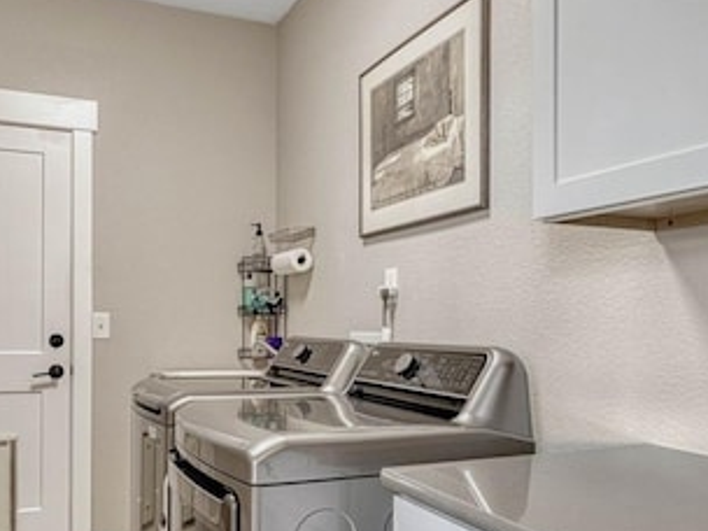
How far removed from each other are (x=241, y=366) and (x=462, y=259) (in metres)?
1.66

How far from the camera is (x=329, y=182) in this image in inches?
114

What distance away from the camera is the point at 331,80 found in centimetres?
290

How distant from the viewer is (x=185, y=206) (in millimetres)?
3330

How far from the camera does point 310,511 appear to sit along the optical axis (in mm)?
1283

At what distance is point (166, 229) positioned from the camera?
3.28 m

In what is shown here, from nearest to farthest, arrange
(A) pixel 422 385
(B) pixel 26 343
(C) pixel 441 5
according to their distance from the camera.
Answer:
(A) pixel 422 385
(C) pixel 441 5
(B) pixel 26 343

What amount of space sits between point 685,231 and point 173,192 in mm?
2468

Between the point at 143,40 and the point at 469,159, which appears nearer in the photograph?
the point at 469,159

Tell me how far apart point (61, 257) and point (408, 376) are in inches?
74.4

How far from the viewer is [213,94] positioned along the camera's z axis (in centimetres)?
343

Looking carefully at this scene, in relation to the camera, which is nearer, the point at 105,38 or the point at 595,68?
the point at 595,68

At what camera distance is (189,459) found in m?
1.53

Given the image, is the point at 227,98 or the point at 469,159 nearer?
the point at 469,159

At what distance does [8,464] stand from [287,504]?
214 cm

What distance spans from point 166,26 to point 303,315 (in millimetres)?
1535

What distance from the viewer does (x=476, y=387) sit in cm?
165

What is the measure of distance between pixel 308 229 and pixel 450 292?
3.64 feet

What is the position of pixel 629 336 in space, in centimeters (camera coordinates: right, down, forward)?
(57, 15, 145)

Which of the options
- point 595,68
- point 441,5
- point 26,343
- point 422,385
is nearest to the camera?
point 595,68

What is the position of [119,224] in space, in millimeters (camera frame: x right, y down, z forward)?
(-1082, -180, 3187)

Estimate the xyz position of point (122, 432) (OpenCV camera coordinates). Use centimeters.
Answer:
(-107, 77, 311)

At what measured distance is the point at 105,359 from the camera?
309cm
